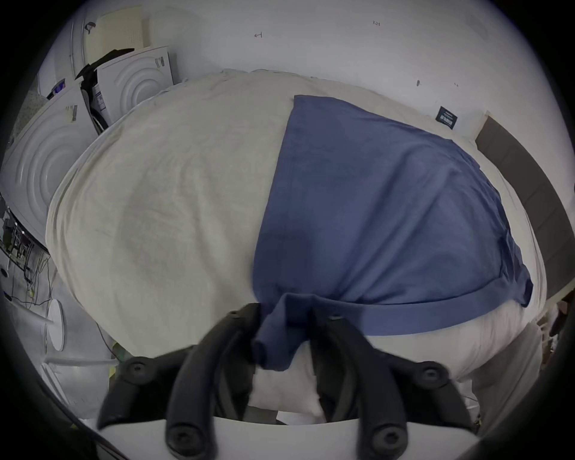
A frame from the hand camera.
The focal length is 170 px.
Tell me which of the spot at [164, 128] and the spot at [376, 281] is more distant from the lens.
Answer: spot at [164, 128]
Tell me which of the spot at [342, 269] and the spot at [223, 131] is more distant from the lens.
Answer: spot at [223, 131]
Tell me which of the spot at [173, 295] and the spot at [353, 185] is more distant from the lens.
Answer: spot at [353, 185]
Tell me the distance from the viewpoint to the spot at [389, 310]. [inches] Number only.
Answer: 5.6
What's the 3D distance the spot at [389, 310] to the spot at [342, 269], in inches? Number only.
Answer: 2.7
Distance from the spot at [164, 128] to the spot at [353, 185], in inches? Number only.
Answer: 16.2
